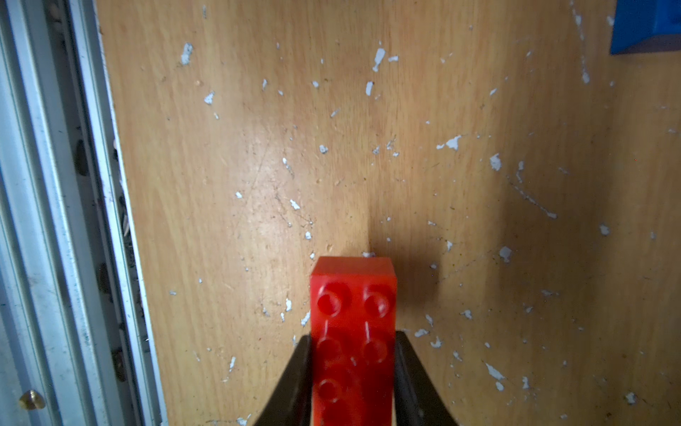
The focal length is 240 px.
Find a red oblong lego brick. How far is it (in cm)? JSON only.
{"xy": [353, 284], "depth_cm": 8.1}
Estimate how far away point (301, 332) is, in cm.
15.7
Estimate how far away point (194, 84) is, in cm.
13.8
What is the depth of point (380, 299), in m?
0.080
